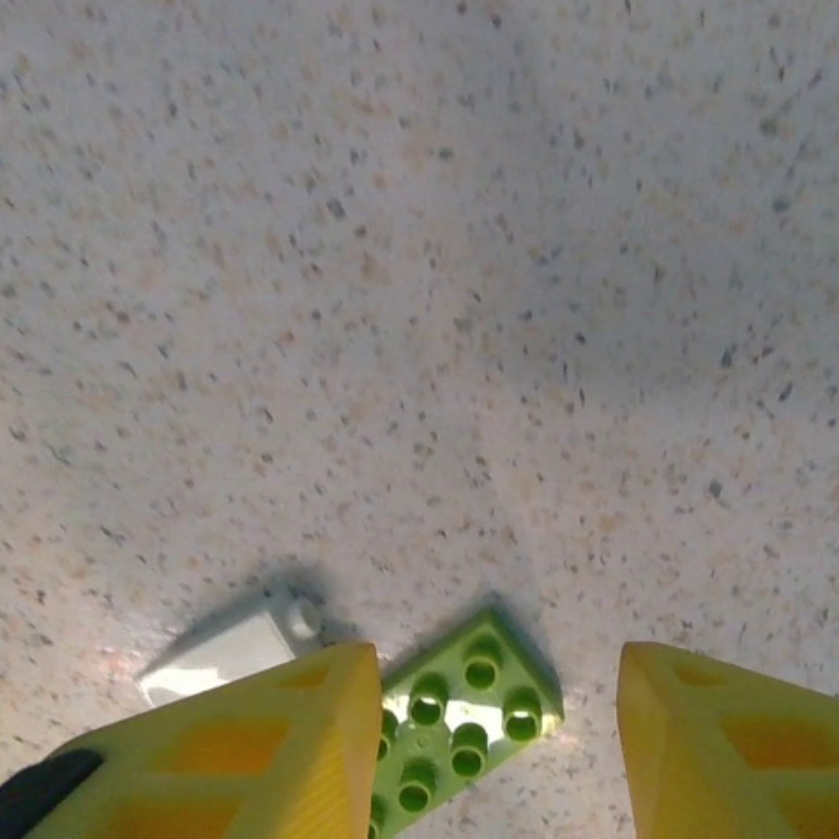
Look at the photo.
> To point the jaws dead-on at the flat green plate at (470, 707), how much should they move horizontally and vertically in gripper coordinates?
left: 0.01 metres, down: 0.06 metres
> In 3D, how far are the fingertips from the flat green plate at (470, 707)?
0.08 metres
